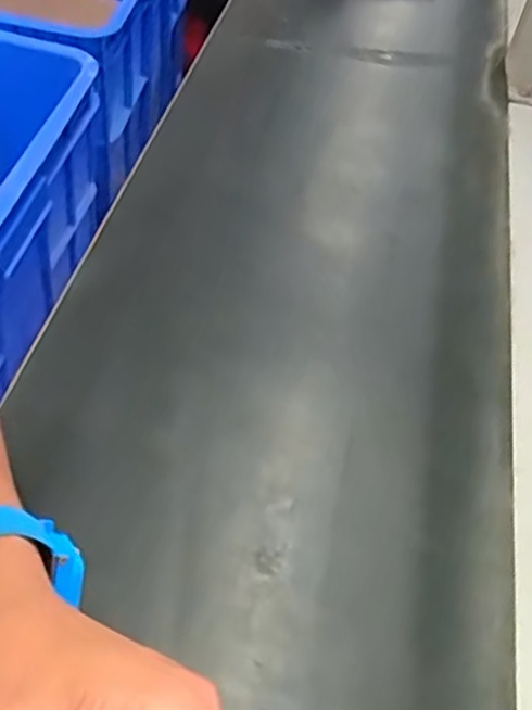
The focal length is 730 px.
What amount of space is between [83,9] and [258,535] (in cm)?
114.0

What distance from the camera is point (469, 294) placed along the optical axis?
526 millimetres

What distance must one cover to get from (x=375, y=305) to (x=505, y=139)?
0.815ft

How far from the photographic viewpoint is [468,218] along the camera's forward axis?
1.889 feet

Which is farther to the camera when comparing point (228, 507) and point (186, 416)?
point (186, 416)

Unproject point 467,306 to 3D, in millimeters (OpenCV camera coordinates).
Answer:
(144, -35, 520)

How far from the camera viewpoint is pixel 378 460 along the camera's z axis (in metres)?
0.437

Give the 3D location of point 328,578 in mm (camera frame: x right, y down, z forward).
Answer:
(33, 116, 390)

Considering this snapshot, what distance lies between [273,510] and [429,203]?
0.304 metres

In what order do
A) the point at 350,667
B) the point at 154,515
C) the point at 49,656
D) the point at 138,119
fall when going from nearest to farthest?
the point at 49,656 → the point at 350,667 → the point at 154,515 → the point at 138,119

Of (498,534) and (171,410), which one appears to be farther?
(171,410)

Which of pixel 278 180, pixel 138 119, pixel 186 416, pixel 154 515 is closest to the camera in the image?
pixel 154 515

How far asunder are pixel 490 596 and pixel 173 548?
0.166 metres

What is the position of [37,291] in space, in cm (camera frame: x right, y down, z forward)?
(-24.6, -6.9, 78.9)

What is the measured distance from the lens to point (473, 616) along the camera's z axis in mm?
378

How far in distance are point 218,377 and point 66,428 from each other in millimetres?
107

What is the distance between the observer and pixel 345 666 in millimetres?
367

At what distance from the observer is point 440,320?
515 millimetres

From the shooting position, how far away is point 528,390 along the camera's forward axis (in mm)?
469

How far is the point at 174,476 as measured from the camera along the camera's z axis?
41.7 cm

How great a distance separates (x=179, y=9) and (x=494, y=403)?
943 mm

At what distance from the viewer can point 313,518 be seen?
1.355 feet

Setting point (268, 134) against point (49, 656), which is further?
point (268, 134)
